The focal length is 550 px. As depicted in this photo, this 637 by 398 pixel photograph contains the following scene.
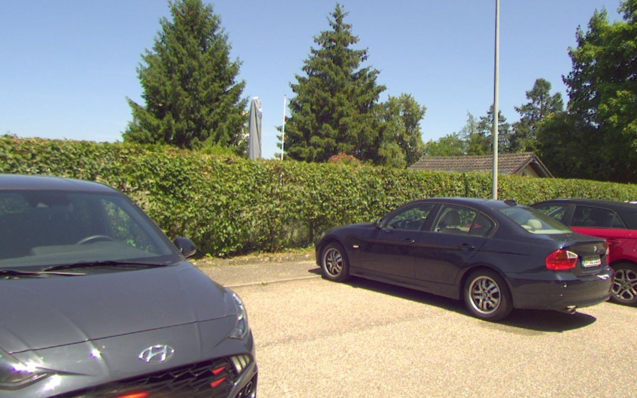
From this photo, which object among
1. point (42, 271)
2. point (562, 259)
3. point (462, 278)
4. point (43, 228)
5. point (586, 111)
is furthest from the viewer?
point (586, 111)

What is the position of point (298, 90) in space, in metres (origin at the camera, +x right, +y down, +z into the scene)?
(-1.16, -6.14, 32.50)

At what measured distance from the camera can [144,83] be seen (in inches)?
1253

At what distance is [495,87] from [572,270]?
846 cm

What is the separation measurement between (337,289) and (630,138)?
28299 mm

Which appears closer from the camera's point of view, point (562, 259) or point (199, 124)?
point (562, 259)

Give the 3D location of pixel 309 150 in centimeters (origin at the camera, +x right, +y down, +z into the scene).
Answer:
(-48, -252, 2988)

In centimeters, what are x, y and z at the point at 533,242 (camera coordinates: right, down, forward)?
(247, 48, 633)

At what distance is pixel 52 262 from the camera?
3089mm

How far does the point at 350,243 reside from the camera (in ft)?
27.7

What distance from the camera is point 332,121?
31343mm

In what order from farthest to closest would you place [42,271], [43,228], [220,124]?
1. [220,124]
2. [43,228]
3. [42,271]

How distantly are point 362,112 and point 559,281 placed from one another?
2547 cm

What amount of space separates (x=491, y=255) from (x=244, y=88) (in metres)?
28.0

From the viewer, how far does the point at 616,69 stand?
106ft

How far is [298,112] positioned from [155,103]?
28.9 ft

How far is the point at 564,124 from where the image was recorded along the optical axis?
124ft

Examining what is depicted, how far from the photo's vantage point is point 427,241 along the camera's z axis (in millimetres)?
7344

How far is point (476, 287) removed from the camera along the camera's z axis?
6771mm

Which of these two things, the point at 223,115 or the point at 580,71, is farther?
the point at 580,71

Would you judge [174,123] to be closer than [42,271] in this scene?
No

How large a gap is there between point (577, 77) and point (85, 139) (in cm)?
3462

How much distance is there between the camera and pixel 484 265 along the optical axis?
276 inches
